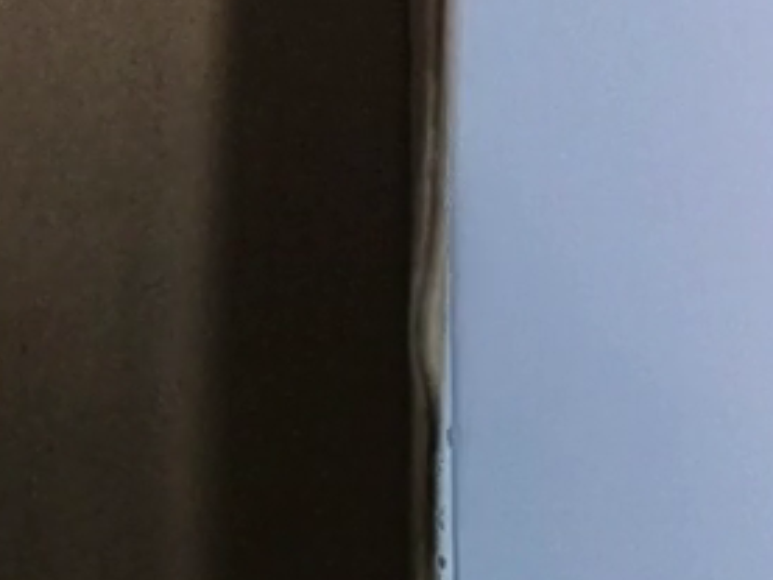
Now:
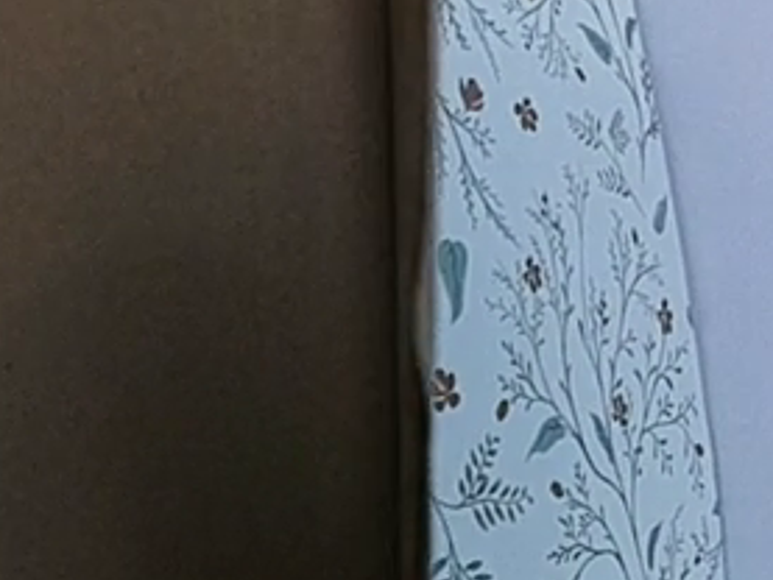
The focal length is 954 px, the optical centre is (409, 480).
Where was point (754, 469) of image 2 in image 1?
out of view
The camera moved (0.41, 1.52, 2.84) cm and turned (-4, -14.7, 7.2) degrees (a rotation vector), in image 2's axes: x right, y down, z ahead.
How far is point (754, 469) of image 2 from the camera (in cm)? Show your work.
In image 1: out of view, so can't triangulate
Depth ≈ 52.0 cm
